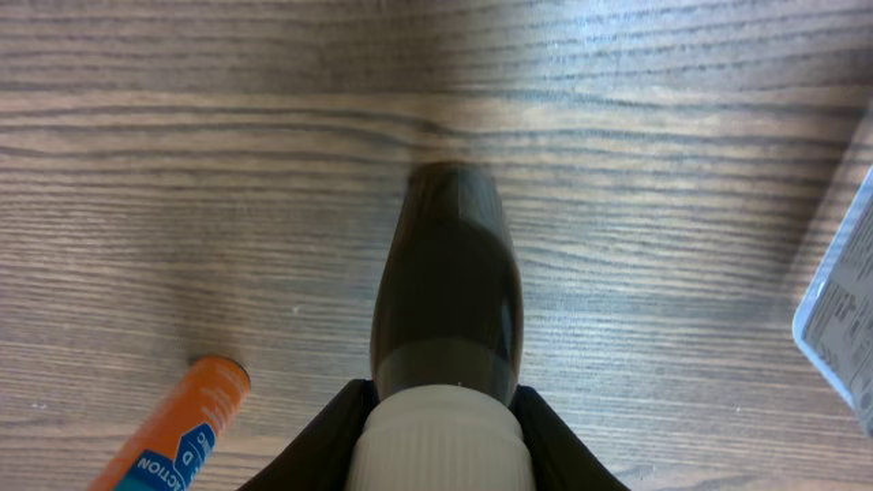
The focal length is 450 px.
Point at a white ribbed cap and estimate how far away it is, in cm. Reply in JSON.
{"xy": [441, 442], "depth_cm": 6.7}
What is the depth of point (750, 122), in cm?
13.2
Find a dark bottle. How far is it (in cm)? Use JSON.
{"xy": [446, 319], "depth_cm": 9.4}
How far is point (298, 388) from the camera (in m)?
0.199
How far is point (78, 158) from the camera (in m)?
0.159
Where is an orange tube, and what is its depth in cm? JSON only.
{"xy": [158, 461], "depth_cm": 15.1}
